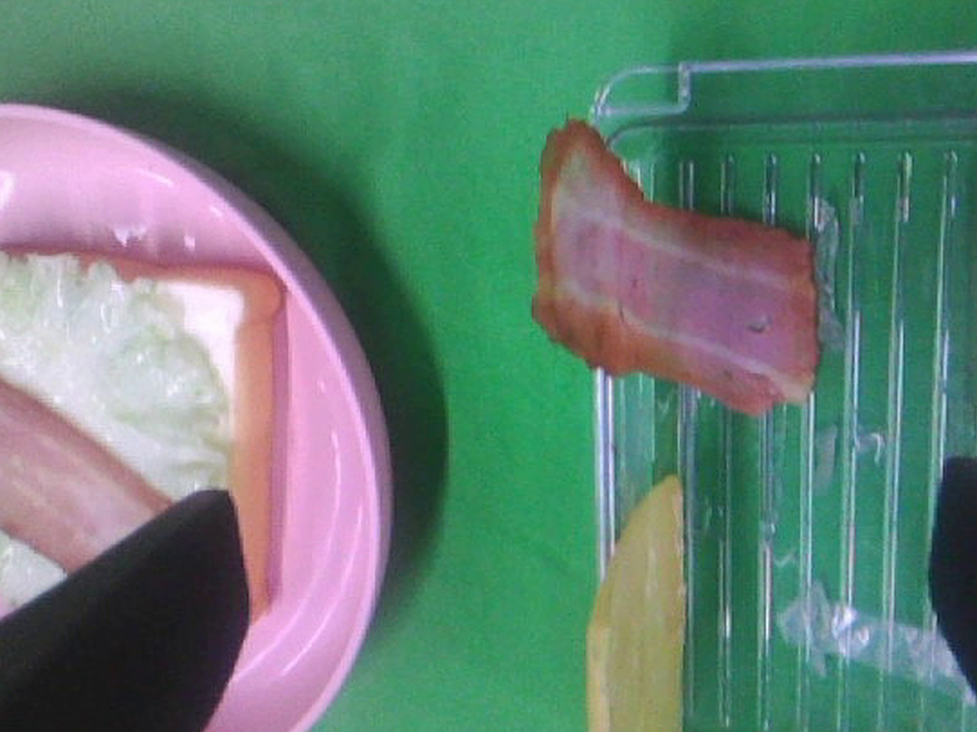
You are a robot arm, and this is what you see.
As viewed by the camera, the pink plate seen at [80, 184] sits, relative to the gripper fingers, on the left.
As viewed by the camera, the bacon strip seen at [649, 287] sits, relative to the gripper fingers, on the right.
